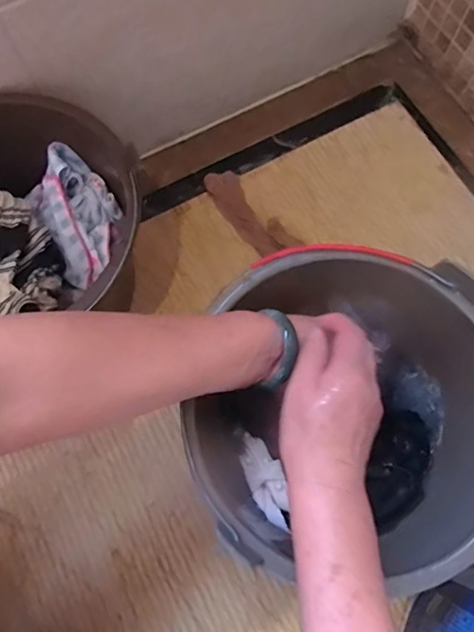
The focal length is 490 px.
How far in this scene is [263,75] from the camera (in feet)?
2.093

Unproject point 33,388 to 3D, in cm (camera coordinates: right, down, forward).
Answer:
(-10.5, 3.7, 25.0)

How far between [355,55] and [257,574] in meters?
0.670

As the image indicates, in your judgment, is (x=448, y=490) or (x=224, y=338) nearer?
(x=224, y=338)

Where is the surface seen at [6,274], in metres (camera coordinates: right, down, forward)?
(-0.202, -0.037, 0.427)

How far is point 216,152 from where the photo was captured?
2.158ft

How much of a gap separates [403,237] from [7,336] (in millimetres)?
497

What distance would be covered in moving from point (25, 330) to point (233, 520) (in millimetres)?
211

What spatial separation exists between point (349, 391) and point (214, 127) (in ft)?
1.518

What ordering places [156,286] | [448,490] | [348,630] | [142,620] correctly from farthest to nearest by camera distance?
1. [156,286]
2. [142,620]
3. [448,490]
4. [348,630]

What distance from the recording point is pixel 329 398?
331mm

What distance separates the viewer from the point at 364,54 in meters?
0.684

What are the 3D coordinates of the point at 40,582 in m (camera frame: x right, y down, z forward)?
(-0.199, 0.269, 0.493)

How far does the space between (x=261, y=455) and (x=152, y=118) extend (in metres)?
0.426

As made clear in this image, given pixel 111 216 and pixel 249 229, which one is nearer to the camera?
pixel 111 216

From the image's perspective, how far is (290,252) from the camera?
0.417 meters

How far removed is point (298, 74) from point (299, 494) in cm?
57.0

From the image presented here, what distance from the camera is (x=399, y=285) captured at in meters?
0.516

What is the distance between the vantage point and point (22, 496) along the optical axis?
20.36 inches

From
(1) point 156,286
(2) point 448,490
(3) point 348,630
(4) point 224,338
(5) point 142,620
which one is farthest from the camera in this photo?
(1) point 156,286

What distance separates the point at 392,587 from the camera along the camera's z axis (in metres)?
0.346

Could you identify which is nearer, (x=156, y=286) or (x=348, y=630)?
(x=348, y=630)

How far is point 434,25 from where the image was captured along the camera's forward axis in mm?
624
